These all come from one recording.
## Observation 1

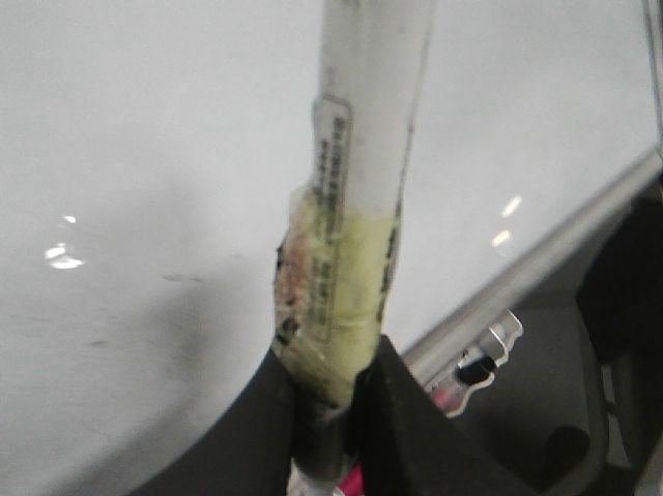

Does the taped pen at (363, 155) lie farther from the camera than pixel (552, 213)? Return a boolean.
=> False
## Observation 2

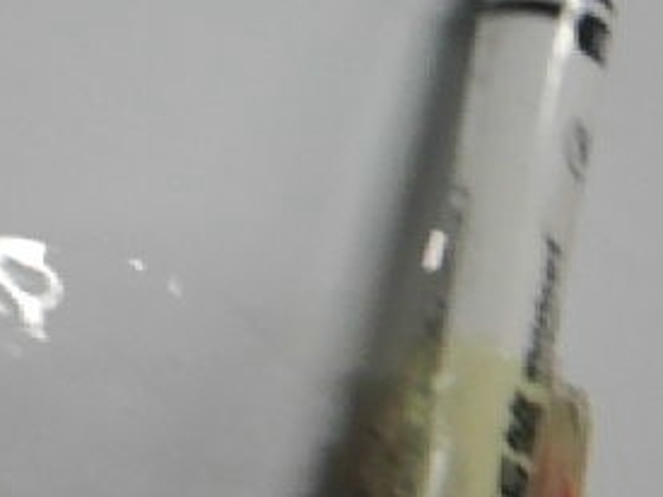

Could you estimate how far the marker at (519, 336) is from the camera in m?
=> It's about 0.133 m away.
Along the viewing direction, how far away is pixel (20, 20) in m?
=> Close to 0.123 m.
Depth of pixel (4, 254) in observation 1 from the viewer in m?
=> Somewhere near 0.125 m.
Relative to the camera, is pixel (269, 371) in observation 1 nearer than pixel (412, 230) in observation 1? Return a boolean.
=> True
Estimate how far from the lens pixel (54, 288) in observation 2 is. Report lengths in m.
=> Maybe 0.129 m.
